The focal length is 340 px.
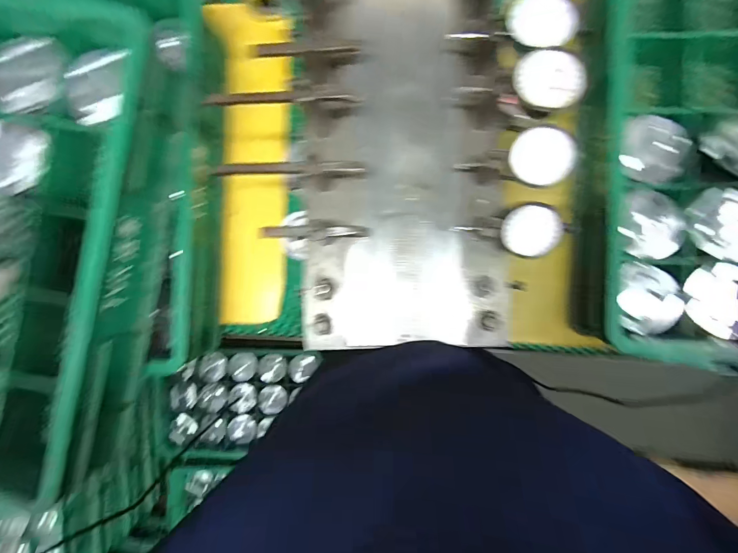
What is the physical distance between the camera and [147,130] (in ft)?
1.180

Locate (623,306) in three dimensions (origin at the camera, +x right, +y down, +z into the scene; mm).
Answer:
(328, 38, 433)

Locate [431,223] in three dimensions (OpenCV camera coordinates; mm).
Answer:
(66, -57, 357)

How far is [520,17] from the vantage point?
11.97 inches

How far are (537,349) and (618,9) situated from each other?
0.442m

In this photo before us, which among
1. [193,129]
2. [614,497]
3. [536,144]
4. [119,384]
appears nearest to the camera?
[614,497]

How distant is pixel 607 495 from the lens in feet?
0.751

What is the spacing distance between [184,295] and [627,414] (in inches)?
23.44

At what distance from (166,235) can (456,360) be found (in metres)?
0.378

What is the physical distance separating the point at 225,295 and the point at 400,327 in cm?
30.8

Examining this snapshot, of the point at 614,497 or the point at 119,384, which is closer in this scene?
the point at 614,497

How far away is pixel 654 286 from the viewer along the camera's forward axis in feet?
1.410

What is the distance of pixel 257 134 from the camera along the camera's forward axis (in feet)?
1.635

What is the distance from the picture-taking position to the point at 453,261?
35.3 cm

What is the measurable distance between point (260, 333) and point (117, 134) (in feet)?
1.026

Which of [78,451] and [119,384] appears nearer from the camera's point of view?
[78,451]

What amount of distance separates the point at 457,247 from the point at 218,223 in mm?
361

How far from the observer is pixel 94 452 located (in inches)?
14.10

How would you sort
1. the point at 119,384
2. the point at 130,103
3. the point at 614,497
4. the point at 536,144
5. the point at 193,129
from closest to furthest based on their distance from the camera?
the point at 614,497
the point at 536,144
the point at 130,103
the point at 119,384
the point at 193,129

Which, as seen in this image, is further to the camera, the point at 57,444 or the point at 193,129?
the point at 193,129

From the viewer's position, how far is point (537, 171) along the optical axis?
313mm

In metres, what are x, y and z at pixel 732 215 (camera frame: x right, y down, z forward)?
(0.445, -0.074, 0.412)

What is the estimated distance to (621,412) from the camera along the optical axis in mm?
446
